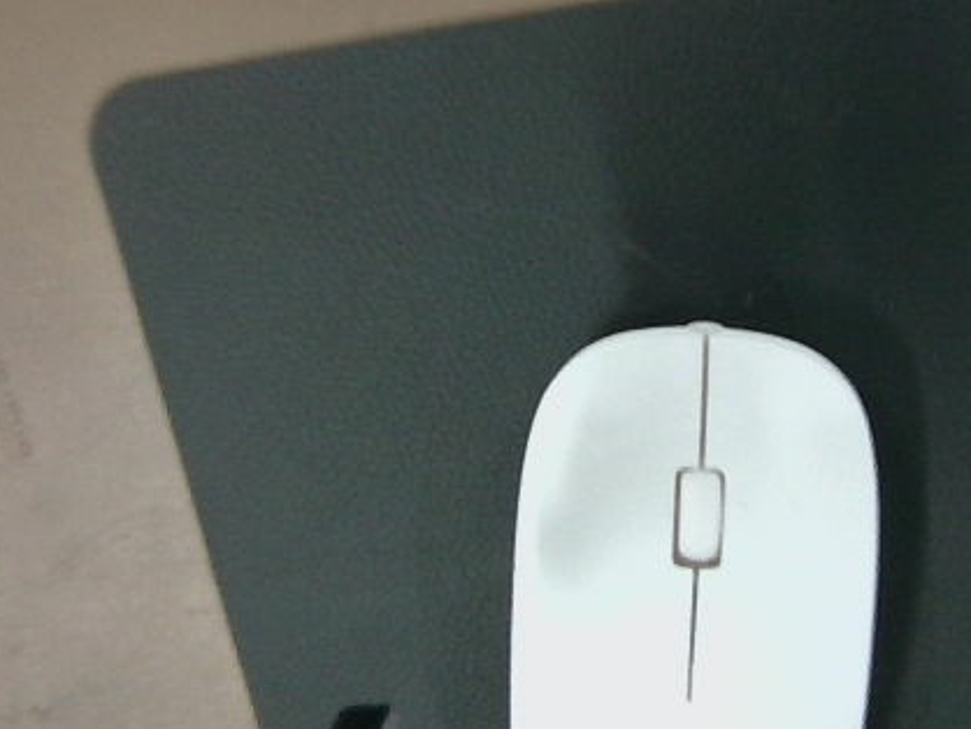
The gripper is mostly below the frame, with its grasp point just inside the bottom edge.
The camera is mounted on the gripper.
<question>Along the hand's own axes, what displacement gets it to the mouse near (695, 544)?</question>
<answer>Left 0.003 m, up 0.024 m, forward 0.010 m.</answer>
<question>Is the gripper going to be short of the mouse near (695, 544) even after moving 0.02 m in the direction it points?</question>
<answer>No.</answer>
